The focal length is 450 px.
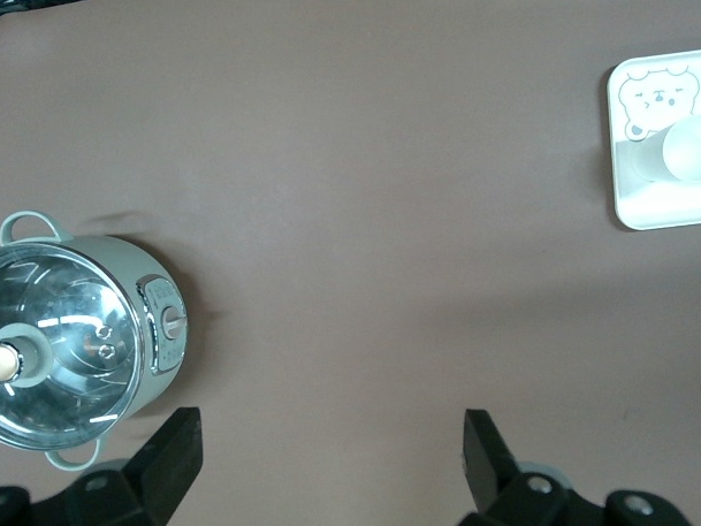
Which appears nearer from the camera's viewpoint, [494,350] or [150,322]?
[150,322]

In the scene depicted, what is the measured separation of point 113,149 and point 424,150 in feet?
1.40

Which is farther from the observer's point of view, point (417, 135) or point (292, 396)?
point (292, 396)

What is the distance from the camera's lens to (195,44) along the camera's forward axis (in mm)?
603

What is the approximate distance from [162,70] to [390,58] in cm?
30.9

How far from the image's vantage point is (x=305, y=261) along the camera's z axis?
0.62m

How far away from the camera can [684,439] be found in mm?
606

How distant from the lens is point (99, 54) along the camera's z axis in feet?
2.01

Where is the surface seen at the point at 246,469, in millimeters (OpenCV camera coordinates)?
(-151, 300, 647)

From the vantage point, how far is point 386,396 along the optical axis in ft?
2.05

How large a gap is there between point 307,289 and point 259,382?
15.2 centimetres

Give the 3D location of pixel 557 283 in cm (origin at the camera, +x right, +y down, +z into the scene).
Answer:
(28.2, 2.8, 60.0)

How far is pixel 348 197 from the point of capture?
60.7cm

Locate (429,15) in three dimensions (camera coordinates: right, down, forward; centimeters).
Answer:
(10.5, -32.6, 58.3)

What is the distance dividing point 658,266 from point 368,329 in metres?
0.40

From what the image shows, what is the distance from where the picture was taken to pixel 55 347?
0.57 metres

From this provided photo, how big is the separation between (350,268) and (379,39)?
30.7 centimetres

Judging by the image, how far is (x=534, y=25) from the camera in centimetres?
57.6

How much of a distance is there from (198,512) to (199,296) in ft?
1.06

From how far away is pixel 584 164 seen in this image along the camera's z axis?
1.922ft
